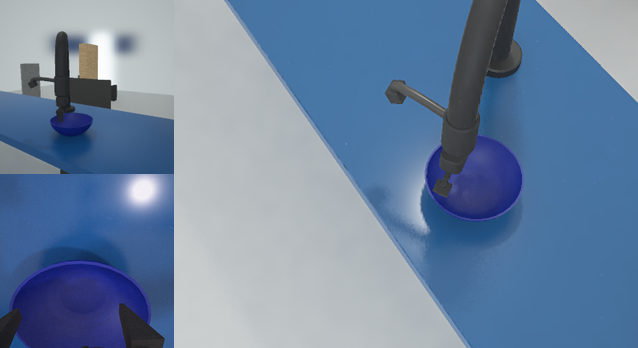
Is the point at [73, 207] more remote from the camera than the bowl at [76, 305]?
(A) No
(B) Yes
A
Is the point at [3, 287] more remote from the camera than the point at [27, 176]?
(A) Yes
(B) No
A
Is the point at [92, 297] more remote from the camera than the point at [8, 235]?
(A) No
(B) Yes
B
